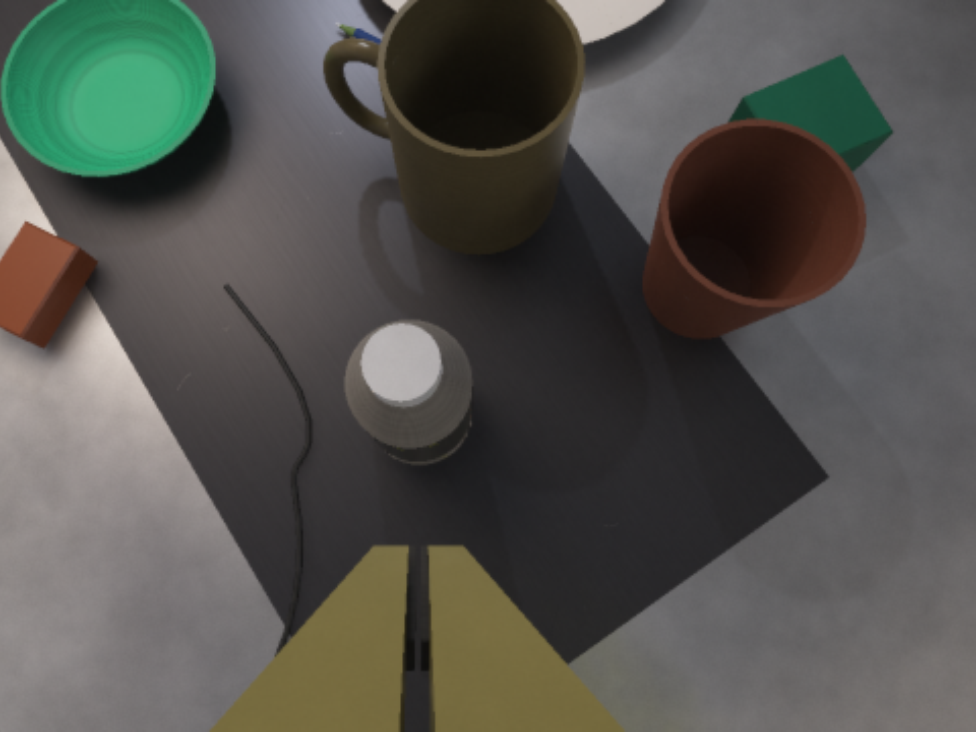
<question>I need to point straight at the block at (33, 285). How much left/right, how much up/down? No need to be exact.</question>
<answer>Left 20 cm and up 2 cm.</answer>
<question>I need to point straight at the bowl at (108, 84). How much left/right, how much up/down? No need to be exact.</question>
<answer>Left 18 cm and up 13 cm.</answer>
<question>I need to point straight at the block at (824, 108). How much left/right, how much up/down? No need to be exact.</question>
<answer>Right 20 cm and up 11 cm.</answer>
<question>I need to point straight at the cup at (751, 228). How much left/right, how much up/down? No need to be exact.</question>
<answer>Right 17 cm and up 5 cm.</answer>
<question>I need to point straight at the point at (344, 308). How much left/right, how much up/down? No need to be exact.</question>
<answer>Left 4 cm and up 0 cm.</answer>
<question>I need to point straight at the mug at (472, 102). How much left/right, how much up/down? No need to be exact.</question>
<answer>Right 3 cm and up 11 cm.</answer>
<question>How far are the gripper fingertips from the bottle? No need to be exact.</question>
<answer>16 cm.</answer>
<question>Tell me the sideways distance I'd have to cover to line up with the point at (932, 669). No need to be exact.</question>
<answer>Right 24 cm.</answer>
